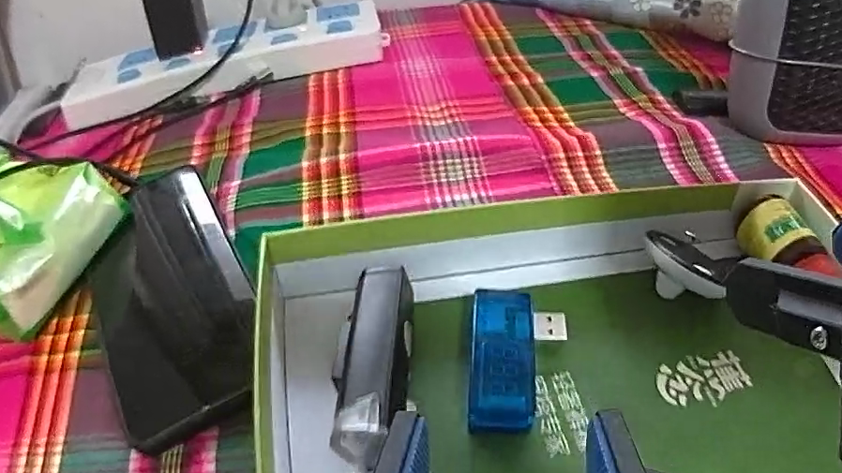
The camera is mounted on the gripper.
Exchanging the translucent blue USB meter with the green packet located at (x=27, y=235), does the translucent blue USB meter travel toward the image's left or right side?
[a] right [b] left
[b]
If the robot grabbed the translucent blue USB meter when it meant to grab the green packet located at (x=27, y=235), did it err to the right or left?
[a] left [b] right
[b]
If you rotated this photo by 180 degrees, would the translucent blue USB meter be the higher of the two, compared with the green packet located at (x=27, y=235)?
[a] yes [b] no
[a]
